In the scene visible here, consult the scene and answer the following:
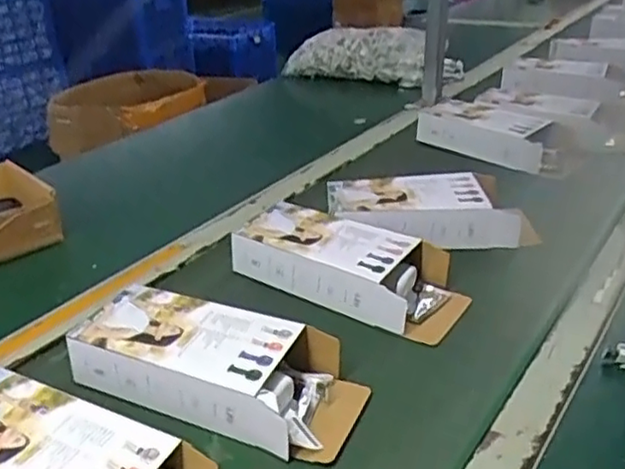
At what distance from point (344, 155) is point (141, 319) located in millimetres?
528

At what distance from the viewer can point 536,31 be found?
174.2 centimetres

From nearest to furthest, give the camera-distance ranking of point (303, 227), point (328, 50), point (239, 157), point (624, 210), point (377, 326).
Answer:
point (377, 326)
point (303, 227)
point (624, 210)
point (328, 50)
point (239, 157)

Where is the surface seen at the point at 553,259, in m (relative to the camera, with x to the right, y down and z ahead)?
(0.286, 0.030, 0.784)

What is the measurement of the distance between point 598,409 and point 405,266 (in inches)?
9.21

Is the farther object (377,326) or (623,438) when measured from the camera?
(377,326)

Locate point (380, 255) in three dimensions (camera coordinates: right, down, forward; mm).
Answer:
(71, 22, 684)

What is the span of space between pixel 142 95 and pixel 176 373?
2330 mm

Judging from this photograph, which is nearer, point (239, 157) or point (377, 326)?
point (377, 326)

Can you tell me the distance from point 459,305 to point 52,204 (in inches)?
19.57

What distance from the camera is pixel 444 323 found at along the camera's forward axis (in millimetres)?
669

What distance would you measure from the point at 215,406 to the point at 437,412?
20.2cm

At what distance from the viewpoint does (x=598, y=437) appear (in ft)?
1.686

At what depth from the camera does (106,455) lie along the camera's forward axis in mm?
464

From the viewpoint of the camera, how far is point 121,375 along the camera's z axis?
57.1cm

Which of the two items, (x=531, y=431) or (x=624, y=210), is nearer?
(x=531, y=431)

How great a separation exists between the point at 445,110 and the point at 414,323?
519 mm

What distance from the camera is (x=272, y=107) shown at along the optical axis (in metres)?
1.481

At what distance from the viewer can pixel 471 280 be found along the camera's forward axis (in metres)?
0.749

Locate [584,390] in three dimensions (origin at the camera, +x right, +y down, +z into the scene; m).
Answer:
(0.232, 0.133, 0.563)

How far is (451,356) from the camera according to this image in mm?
661

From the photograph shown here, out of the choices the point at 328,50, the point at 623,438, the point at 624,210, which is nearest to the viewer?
the point at 623,438

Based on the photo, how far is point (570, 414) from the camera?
0.536m
